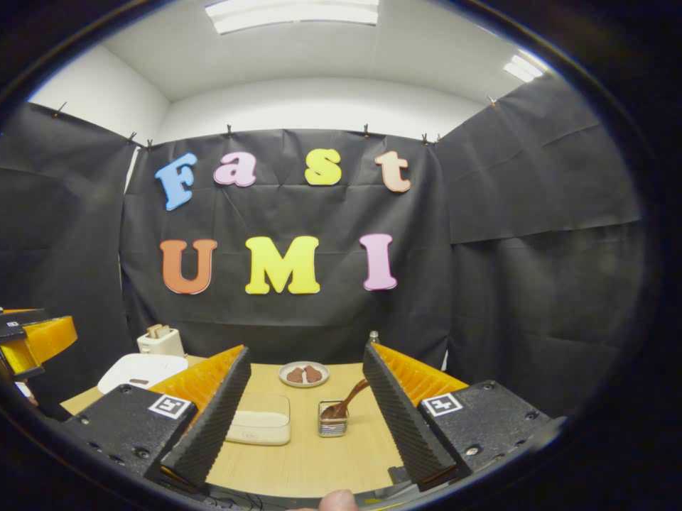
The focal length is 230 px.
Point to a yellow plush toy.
Not in view.
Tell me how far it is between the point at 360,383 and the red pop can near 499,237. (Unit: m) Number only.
Not found.
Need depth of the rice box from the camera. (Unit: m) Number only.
0.441
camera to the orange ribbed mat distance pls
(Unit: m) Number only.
Not found.
